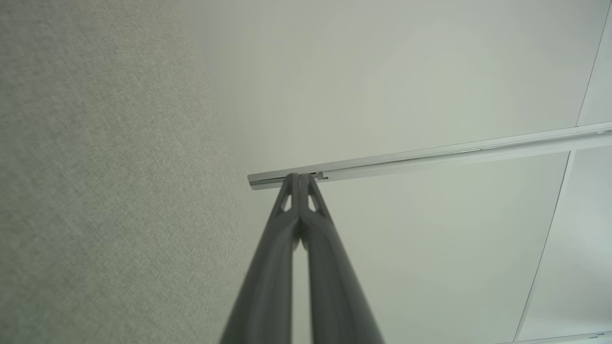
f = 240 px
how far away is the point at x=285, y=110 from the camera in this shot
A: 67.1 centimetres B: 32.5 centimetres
A
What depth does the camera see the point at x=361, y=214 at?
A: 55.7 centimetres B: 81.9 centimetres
B
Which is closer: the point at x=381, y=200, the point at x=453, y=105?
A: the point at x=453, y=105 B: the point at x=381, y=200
A
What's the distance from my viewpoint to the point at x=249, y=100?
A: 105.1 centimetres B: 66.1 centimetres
B
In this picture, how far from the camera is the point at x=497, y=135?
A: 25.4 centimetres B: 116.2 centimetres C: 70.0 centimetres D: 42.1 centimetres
C
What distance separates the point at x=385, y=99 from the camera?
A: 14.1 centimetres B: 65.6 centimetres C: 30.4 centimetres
B
